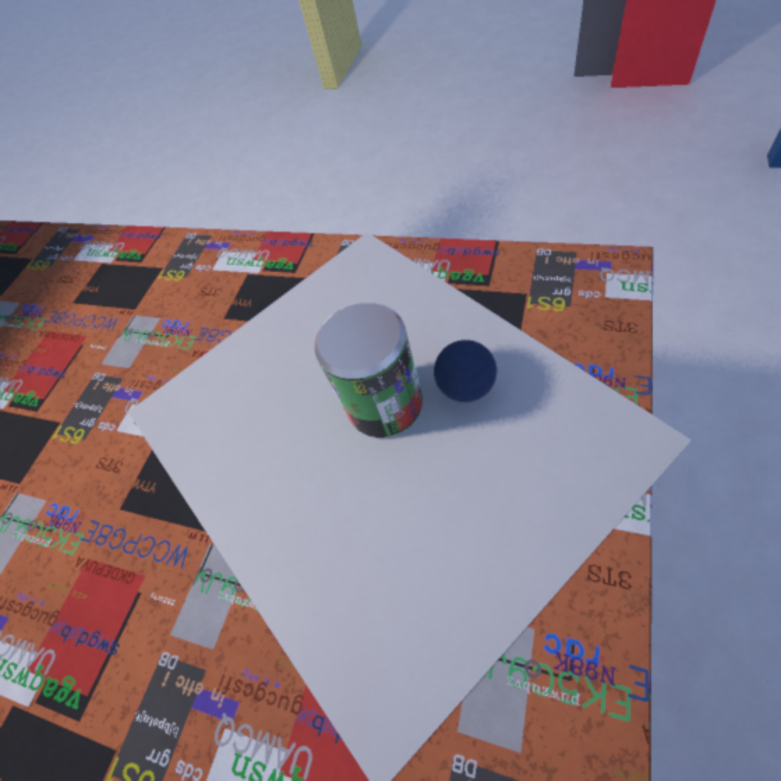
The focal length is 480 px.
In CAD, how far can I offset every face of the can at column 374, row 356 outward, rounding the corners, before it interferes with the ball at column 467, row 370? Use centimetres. 1.4
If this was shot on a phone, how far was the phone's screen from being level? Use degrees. 33
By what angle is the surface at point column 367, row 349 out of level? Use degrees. 0
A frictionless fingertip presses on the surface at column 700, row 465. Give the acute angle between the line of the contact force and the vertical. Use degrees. 0
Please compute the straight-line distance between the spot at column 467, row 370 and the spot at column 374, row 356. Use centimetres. 9.1
